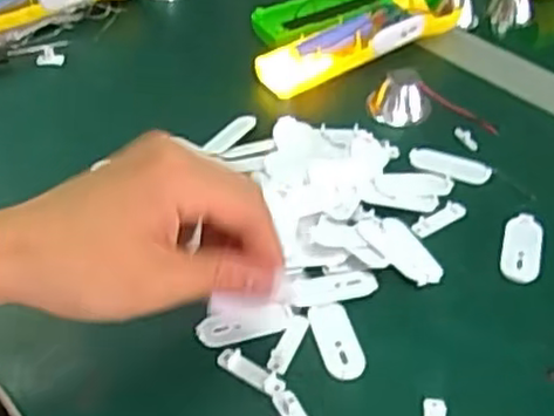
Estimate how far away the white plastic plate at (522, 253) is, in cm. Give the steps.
Edges: (525, 212), (517, 283)
True size ≈ 4.0 cm
Size in pixels = sqrt((525 - 517)^2 + (283 - 212)^2) = 71 px
Focal length ≈ 780 px
Distance = focal length * true size / size in pixels = 780 * 4.0 / 71 = 43.9 cm
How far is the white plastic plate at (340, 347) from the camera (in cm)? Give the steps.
Edges: (323, 305), (353, 380)
True size ≈ 4.1 cm
Size in pixels = sqrt((353 - 323)^2 + (380 - 305)^2) = 81 px
Distance = focal length * true size / size in pixels = 780 * 4.1 / 81 = 39.5 cm
